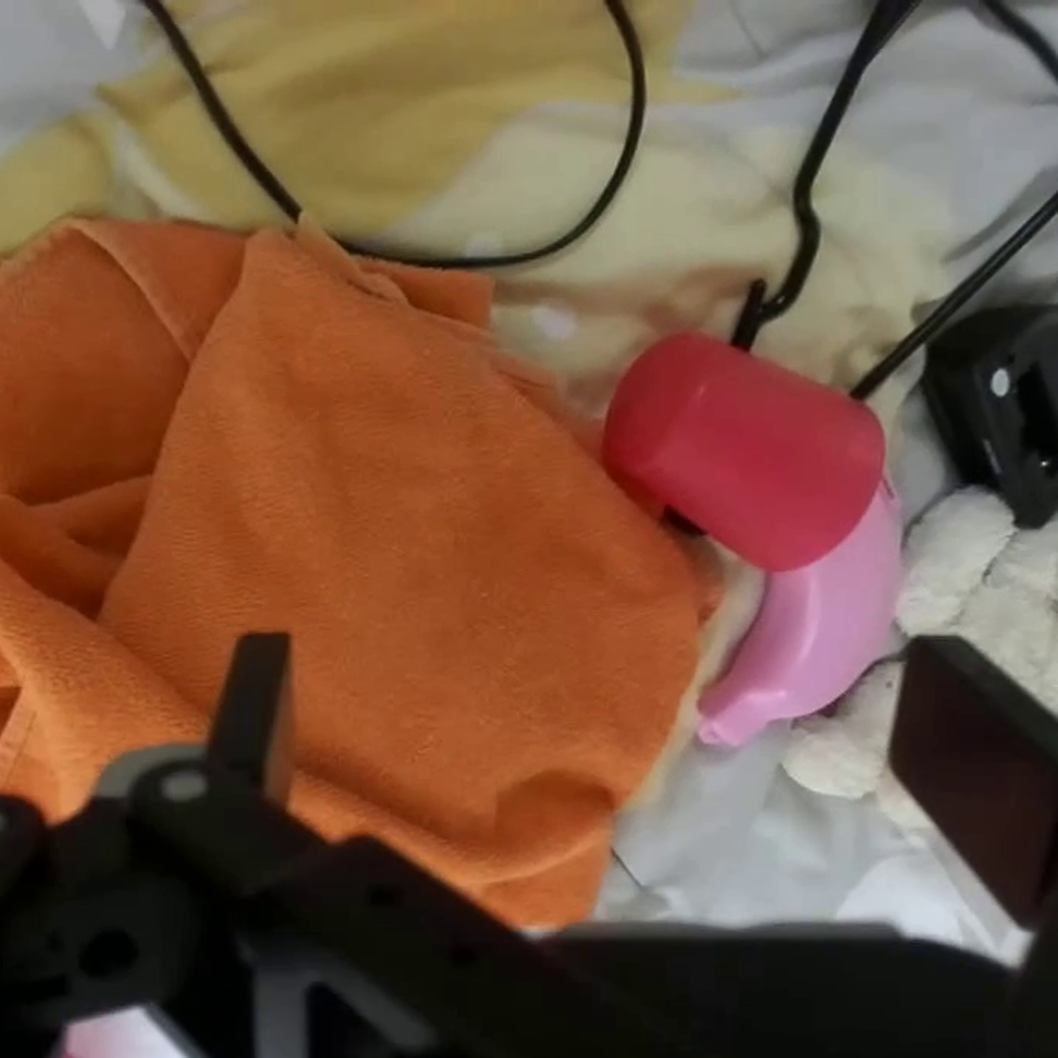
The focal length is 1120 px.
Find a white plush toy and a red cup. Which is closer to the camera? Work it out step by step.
White plush toy: at (1041, 592), depth ≈ 51.5 cm
Red cup: at (742, 442), depth ≈ 38.8 cm
Comparison: 38.8 < 51.5
Answer: red cup
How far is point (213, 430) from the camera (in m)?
0.364
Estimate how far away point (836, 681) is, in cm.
51.2
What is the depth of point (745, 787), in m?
0.553
